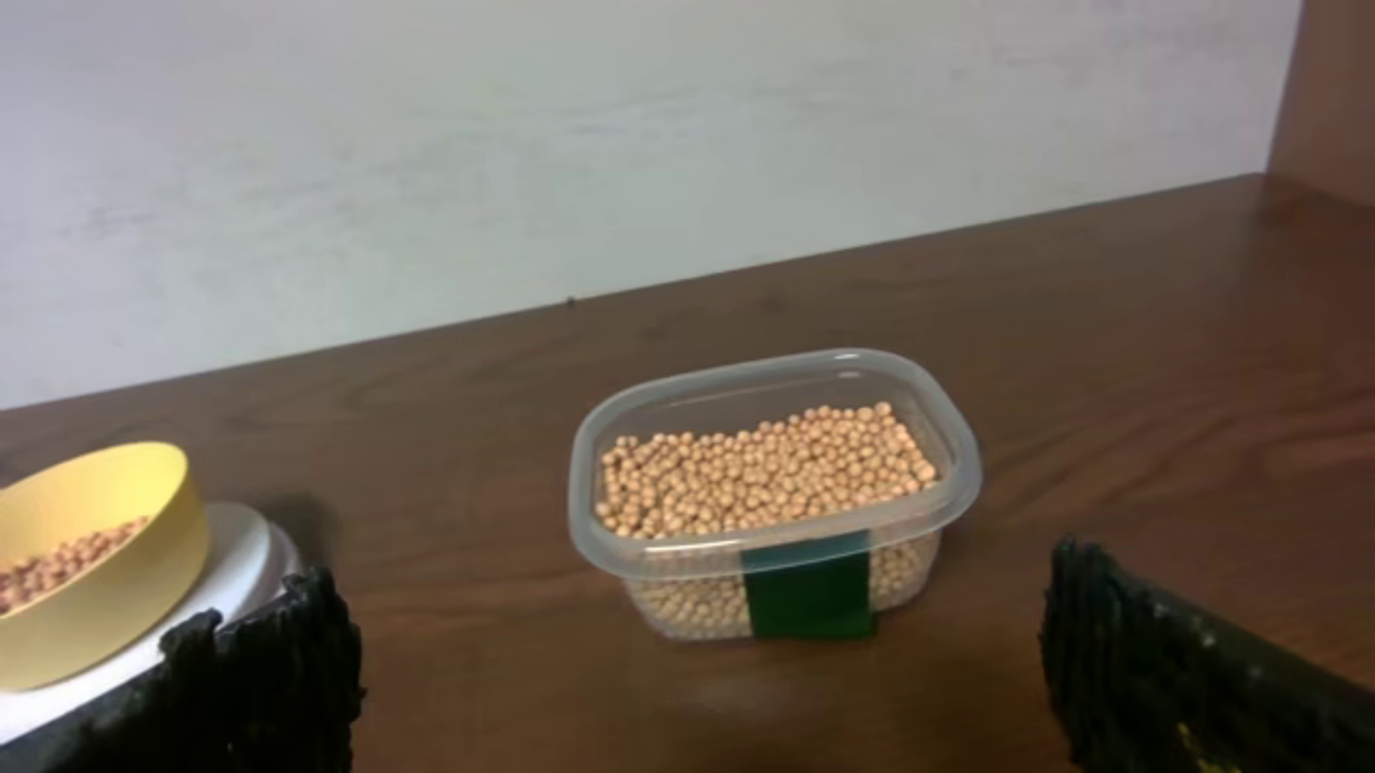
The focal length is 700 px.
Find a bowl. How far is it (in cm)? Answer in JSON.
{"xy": [121, 484], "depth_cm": 34.2}
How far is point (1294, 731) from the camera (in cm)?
5.8
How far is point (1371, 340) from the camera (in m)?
0.393
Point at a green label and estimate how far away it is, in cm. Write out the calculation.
Position in the image: (808, 598)
Endpoints: (749, 599), (866, 583)
Apparent size = sqrt((866 - 749)^2 + (599 - 583)^2) = 118 px
Physical size: about 4.4 cm
Distance from the camera = focal length * physical size / apparent size = 700 * 4.4 / 118 = 26.1 cm
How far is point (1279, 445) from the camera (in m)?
0.334
